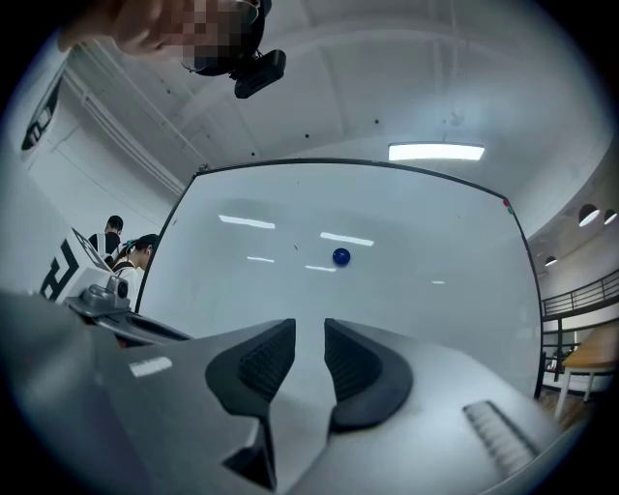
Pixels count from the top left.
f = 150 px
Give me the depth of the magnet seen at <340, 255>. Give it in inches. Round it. 9 inches
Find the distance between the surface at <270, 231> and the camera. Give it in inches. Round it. 11 inches
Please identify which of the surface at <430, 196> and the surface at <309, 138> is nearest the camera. the surface at <430, 196>
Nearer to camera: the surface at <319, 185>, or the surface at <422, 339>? the surface at <422, 339>
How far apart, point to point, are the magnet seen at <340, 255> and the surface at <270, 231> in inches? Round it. 6 inches
